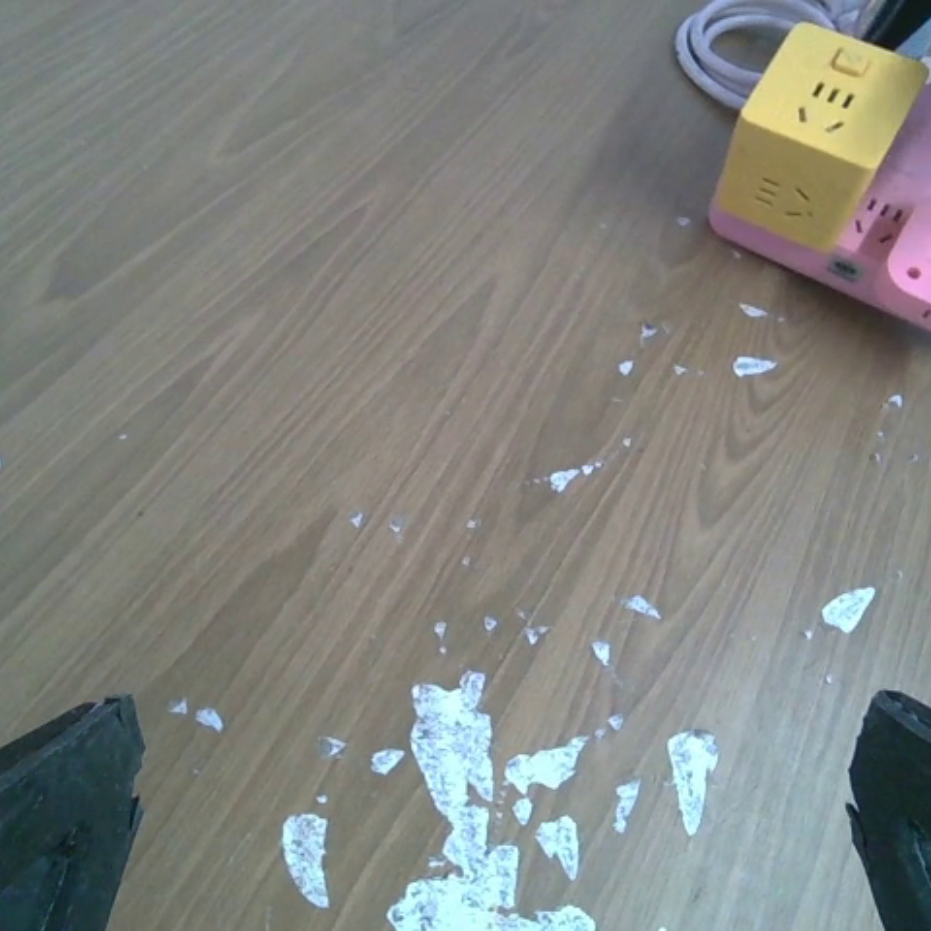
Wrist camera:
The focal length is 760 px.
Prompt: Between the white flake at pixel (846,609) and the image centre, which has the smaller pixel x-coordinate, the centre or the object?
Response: the centre

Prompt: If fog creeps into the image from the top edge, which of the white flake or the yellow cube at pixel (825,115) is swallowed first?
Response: the yellow cube

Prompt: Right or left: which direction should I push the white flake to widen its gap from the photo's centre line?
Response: right

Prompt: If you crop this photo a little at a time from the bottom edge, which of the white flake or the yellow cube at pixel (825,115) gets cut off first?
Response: the white flake

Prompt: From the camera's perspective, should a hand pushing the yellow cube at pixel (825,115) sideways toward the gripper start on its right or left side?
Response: right

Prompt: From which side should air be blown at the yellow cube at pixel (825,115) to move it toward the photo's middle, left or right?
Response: right

